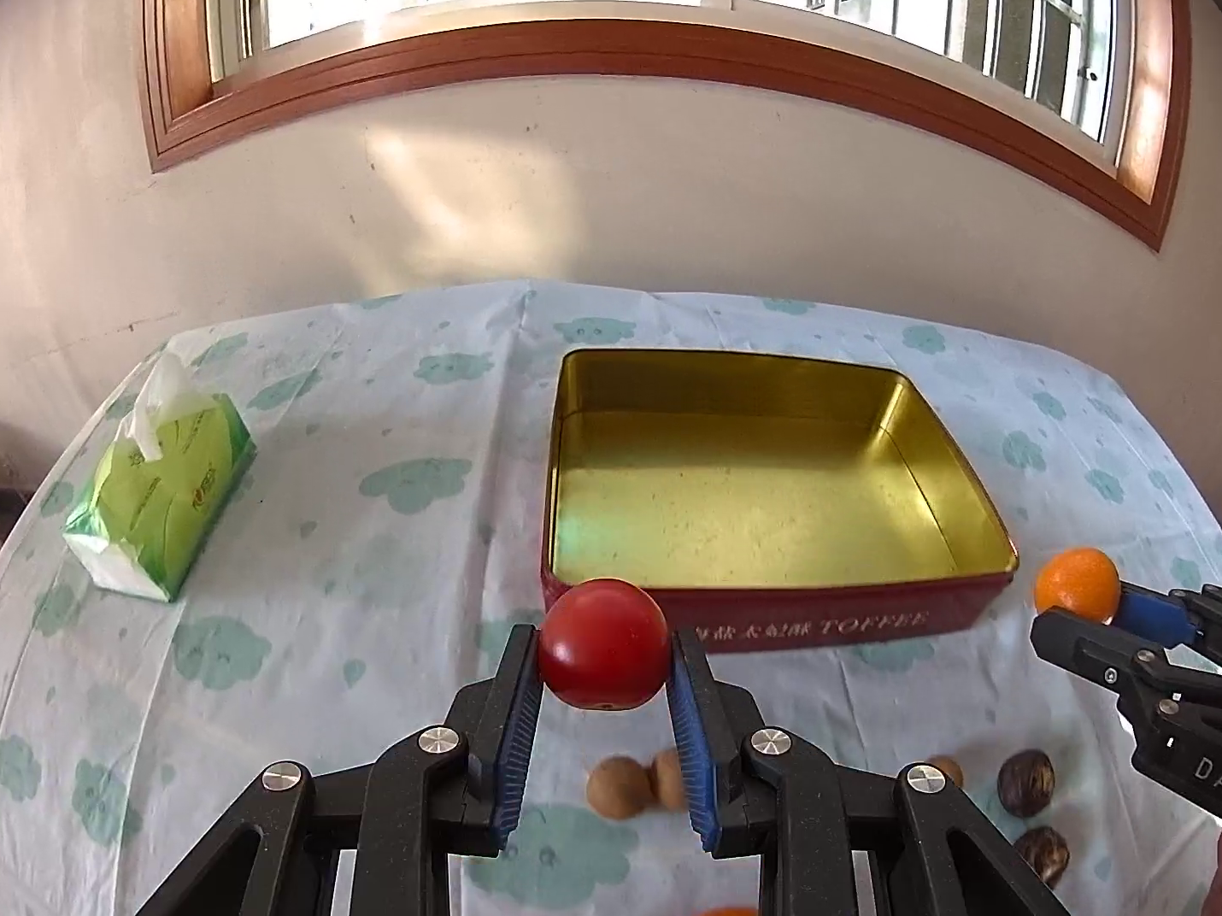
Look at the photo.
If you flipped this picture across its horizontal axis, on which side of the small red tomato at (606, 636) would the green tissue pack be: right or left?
left
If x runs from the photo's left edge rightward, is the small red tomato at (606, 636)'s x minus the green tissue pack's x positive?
yes
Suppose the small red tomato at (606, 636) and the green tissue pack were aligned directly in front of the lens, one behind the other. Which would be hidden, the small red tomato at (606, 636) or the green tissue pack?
the green tissue pack
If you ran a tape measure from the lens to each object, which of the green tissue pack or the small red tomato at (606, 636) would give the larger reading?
the green tissue pack
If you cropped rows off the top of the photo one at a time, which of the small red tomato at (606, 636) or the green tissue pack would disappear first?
the green tissue pack
